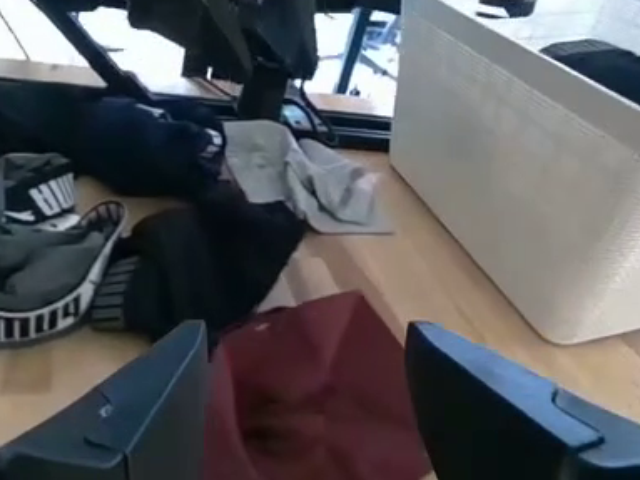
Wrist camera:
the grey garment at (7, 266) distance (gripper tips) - 11.1 in
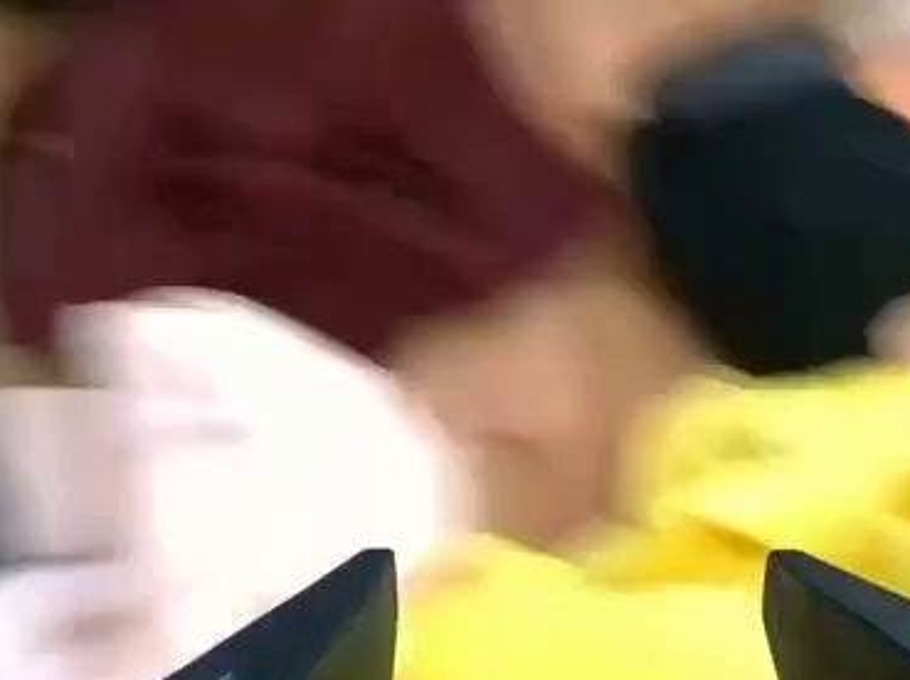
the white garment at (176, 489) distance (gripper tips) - 4.8 in
